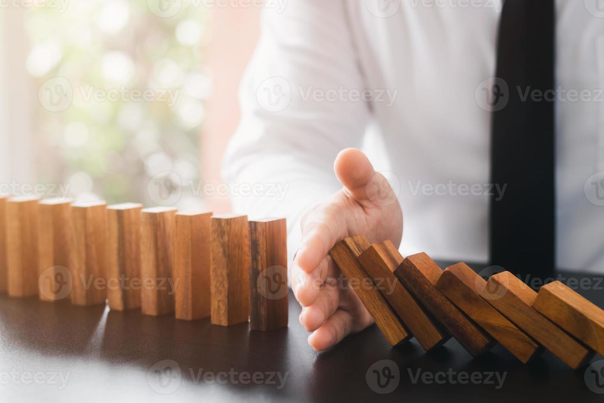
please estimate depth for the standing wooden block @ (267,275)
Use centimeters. 51.6cm, roughly.
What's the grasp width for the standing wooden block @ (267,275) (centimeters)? Looks like 2.4cm.
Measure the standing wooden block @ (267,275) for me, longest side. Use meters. About 0.073m, I think.
